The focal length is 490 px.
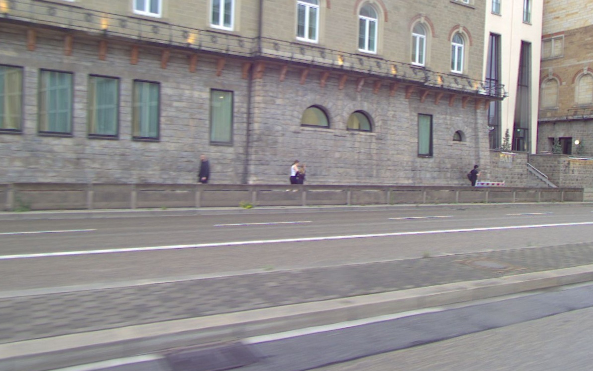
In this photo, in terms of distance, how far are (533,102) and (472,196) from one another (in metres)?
21.2

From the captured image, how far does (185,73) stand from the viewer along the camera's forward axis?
20.3m

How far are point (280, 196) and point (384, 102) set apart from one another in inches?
376

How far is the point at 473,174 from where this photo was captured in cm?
2796

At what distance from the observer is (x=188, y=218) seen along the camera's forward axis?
1345cm

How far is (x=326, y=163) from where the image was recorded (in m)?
23.2

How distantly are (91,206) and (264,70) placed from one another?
32.6ft

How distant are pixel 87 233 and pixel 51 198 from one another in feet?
17.7

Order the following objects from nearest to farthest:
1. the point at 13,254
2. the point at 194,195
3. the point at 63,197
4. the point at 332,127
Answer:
1. the point at 13,254
2. the point at 63,197
3. the point at 194,195
4. the point at 332,127

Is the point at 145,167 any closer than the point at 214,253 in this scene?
No

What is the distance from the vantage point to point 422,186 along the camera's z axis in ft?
72.3

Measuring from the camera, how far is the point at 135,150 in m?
19.3

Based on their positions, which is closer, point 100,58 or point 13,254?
point 13,254

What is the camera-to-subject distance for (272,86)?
71.4ft

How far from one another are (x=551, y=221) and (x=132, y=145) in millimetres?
15104

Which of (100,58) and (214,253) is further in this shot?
(100,58)

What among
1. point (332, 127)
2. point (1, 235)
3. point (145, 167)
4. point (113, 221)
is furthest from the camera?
point (332, 127)

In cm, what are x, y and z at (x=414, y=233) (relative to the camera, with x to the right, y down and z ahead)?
(277, 107, 1141)

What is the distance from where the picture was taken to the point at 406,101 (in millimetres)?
26206

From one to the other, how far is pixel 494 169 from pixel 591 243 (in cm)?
2305

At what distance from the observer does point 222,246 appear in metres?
8.63

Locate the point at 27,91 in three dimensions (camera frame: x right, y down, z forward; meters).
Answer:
(-9.54, -3.23, 17.28)

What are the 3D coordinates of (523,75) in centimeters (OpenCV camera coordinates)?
(1879, -873, 4015)
